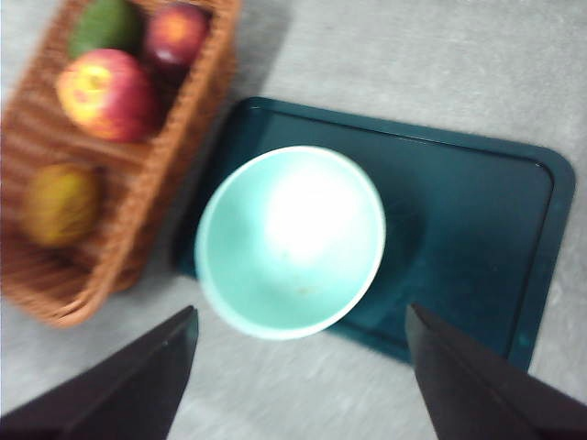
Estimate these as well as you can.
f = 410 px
I'm trying to tell which is farther from the camera, the spot at pixel (104, 267) or the green fruit at pixel (108, 23).
The green fruit at pixel (108, 23).
Please estimate how far the dark purple fruit at pixel (174, 35) lies from the spot at pixel (363, 241).
215 millimetres.
distance from camera to the spot at pixel (314, 112)?
338 millimetres.
i need the depth for the dull brown oval fruit at pixel (60, 203)
324 millimetres.
In this picture, how far from the camera is the spot at pixel (533, 63)?
300 millimetres.
Does the dark purple fruit at pixel (174, 35) sit beyond the 200 millimetres mark from the camera?
Yes.
